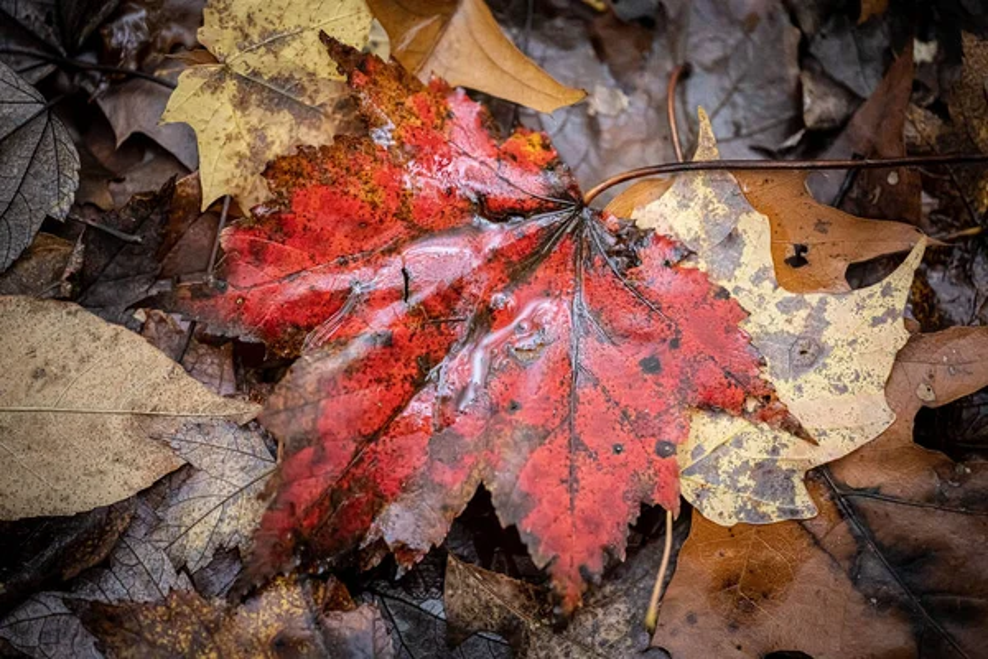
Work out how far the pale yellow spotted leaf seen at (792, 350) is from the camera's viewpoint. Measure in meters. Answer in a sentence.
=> The pale yellow spotted leaf seen at (792, 350) is at a depth of 0.154 m.
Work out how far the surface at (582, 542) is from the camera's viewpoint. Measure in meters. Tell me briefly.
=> The surface at (582, 542) is at a depth of 0.140 m.
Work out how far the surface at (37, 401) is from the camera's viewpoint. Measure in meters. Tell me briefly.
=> The surface at (37, 401) is at a depth of 0.155 m.
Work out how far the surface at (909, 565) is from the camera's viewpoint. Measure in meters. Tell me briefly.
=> The surface at (909, 565) is at a depth of 0.155 m.
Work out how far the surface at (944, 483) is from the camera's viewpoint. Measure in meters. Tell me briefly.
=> The surface at (944, 483) is at a depth of 0.157 m.
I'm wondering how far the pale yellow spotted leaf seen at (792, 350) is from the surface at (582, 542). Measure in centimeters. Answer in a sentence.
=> The direct distance between the surface at (582, 542) and the pale yellow spotted leaf seen at (792, 350) works out to 4.6 cm.
